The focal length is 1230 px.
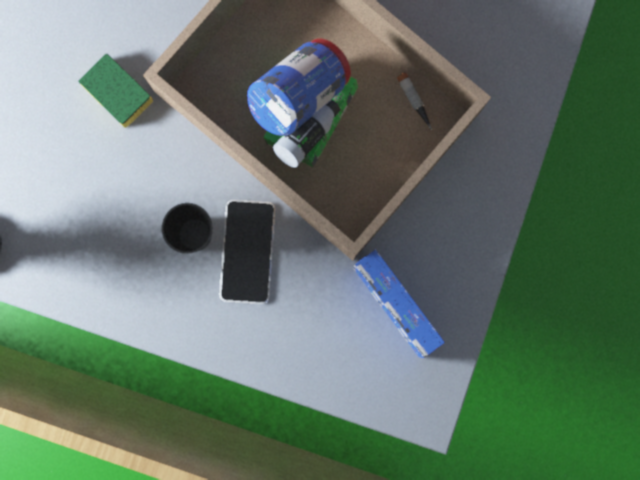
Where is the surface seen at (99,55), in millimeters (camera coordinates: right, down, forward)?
(-339, -284, 1886)

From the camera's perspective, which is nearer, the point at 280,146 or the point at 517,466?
the point at 280,146

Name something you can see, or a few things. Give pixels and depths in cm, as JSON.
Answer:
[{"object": "bottle", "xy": [306, 135], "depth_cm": 174.5}, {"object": "box", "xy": [398, 304], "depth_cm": 175.9}]

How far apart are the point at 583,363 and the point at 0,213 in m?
1.26

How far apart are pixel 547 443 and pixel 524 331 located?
23.3 centimetres

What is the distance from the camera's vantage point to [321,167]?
186.8 cm

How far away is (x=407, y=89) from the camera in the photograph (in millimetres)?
1862

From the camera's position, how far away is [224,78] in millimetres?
1879

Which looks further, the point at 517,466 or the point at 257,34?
the point at 517,466

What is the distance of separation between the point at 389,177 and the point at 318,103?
0.698 ft

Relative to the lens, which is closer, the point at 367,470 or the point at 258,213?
the point at 258,213

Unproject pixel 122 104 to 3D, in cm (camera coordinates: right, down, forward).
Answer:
(-29.7, -20.4, 184.2)

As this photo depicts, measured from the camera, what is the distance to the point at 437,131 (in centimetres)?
187.2

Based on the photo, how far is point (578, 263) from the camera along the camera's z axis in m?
2.54

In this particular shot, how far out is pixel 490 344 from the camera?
2.53 meters

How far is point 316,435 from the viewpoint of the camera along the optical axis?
2512mm

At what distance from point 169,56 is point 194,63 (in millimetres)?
121

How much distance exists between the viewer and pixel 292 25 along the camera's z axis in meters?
1.89
